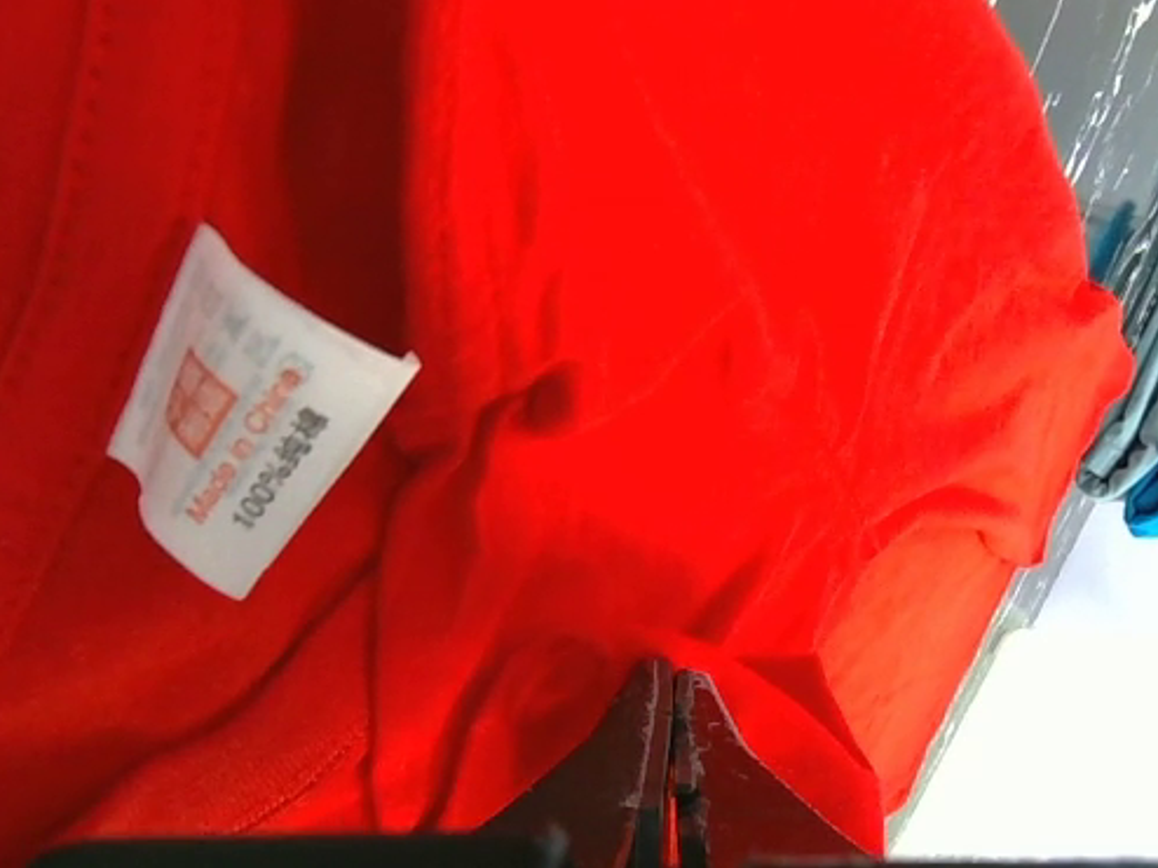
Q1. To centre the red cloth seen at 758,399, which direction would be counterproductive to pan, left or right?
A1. left

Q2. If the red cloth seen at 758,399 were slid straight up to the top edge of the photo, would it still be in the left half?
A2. no

